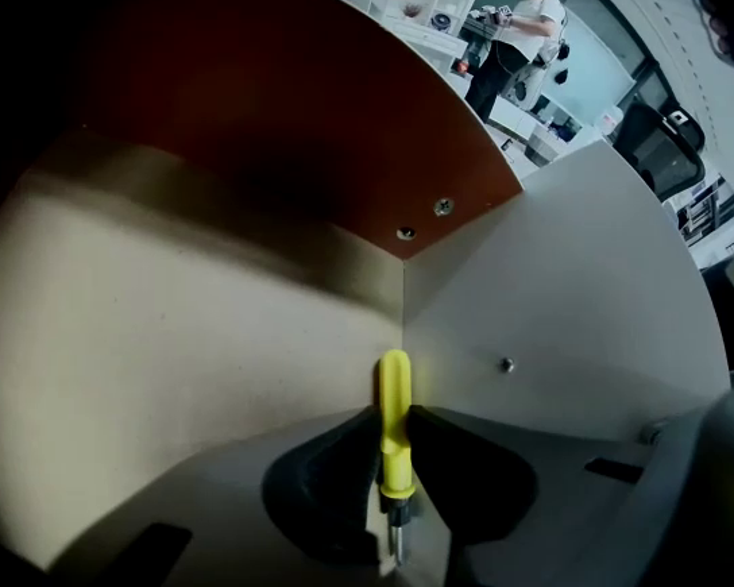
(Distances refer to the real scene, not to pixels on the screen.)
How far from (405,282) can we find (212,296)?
0.376ft

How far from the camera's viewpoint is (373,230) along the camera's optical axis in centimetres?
12.7

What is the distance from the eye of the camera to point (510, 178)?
0.270 ft

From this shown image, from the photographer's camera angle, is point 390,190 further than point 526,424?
Yes

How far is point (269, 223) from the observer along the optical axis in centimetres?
10.5

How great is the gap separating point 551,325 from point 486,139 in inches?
3.32

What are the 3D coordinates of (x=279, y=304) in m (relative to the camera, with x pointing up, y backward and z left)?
(-0.005, -0.098, 0.043)

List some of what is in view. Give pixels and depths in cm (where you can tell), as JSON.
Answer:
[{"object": "yellow screwdriver", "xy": [391, 387], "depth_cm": 10.8}, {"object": "open drawer", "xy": [161, 359]}]

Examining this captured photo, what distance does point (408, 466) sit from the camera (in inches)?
3.54

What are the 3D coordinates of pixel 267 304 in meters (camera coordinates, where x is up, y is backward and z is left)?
(-0.005, -0.095, 0.048)

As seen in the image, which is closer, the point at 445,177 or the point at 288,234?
the point at 445,177

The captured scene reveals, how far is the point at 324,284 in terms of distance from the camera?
0.113 meters

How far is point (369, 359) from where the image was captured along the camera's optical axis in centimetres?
11.4

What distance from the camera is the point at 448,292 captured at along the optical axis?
11.1cm

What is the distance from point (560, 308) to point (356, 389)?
109 millimetres

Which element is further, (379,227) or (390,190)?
(379,227)

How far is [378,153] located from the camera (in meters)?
0.083

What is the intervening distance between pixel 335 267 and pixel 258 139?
0.076 m
